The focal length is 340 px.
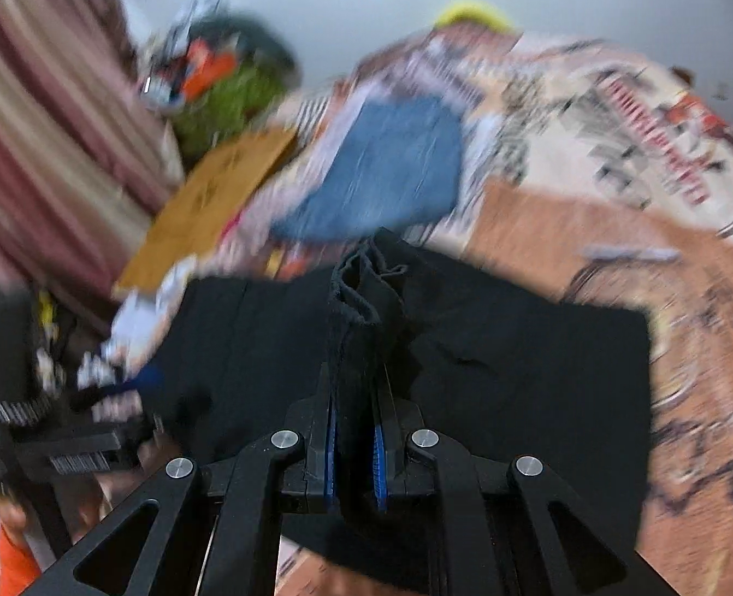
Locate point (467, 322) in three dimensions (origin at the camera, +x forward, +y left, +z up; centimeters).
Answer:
(20.7, -6.4, -1.6)

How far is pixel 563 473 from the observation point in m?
0.14

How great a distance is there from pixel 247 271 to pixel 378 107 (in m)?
0.35

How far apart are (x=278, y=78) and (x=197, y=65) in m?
0.48

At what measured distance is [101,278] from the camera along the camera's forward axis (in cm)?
121.5

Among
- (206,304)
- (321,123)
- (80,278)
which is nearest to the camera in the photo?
(206,304)

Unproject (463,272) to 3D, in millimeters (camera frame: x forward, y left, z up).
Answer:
(238, -70, 18)

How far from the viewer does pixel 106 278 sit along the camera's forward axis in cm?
123.3

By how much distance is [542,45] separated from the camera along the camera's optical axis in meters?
0.46

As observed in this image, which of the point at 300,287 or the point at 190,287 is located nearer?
the point at 300,287

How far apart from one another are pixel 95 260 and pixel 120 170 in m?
0.47

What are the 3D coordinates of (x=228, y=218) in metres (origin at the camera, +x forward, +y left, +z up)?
(0.605, 0.269, 0.155)

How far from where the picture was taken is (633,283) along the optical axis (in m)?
0.21

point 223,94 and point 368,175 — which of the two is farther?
point 223,94

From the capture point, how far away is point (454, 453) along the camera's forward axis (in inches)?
2.81

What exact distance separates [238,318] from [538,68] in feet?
2.05

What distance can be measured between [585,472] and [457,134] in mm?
424

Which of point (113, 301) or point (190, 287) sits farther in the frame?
point (113, 301)

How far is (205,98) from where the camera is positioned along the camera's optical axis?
119.0 cm

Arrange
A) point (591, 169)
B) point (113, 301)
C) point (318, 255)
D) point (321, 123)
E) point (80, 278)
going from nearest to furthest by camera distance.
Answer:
point (591, 169), point (318, 255), point (321, 123), point (80, 278), point (113, 301)

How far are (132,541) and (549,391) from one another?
19.6 centimetres

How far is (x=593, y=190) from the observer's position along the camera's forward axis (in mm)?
272

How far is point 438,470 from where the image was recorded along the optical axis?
0.07 meters
